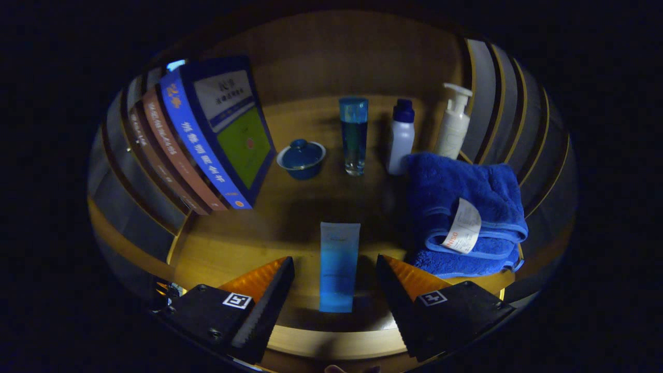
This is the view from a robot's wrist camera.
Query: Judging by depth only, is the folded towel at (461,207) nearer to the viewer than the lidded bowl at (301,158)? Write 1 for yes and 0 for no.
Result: 1
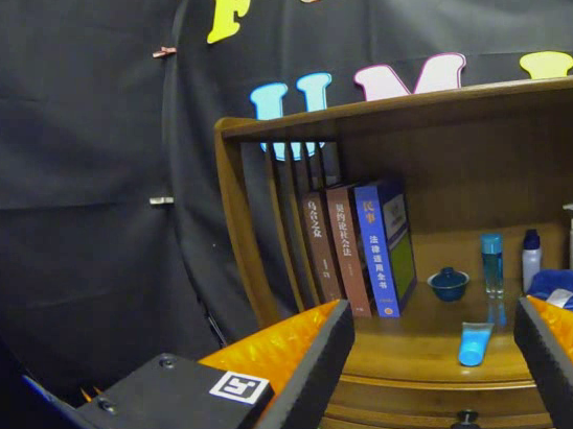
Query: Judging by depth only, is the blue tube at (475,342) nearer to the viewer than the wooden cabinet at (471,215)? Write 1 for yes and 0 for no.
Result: 1
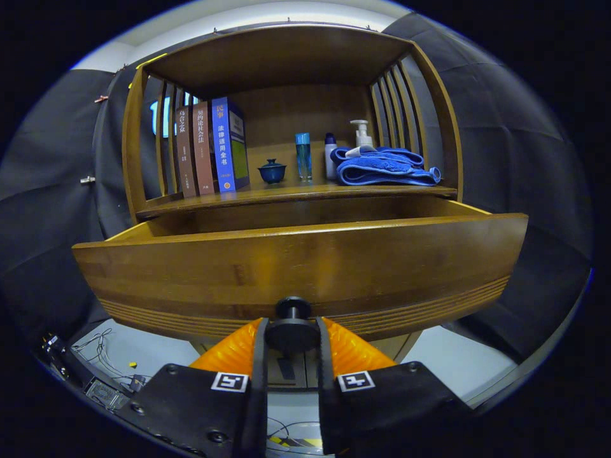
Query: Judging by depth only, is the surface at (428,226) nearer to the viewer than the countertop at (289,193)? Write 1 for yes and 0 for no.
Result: 1
